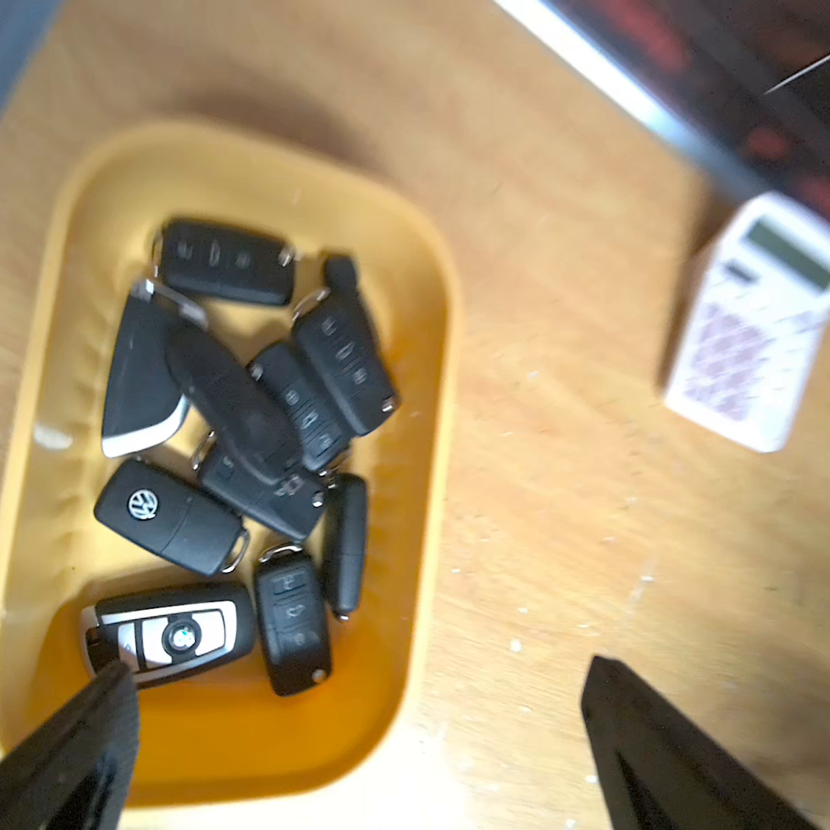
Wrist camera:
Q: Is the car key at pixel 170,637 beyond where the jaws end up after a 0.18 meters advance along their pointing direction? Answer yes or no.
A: no
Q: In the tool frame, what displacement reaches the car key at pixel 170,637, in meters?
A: left 0.088 meters; down 0.099 meters; forward 0.092 meters
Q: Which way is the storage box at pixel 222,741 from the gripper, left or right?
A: left
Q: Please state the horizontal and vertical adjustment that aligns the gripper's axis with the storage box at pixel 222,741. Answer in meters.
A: left 0.062 meters; down 0.135 meters
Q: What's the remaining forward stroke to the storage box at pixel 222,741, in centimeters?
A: 6.8 centimeters
